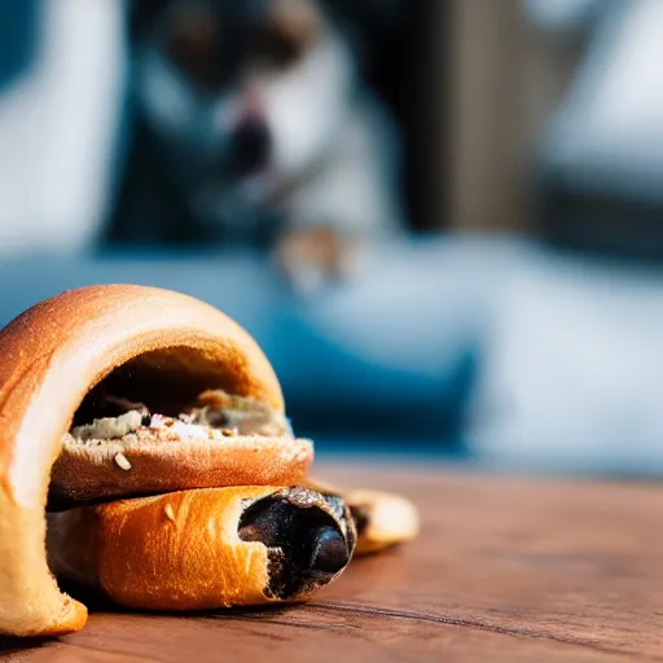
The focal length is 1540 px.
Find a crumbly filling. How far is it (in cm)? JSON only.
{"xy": [185, 424], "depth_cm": 48.5}
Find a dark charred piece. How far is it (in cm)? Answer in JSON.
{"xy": [301, 539], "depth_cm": 47.5}
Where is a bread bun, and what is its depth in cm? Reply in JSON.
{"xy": [205, 547], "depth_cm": 46.9}
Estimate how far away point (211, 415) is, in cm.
51.0
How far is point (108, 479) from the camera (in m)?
0.474
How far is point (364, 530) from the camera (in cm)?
56.9
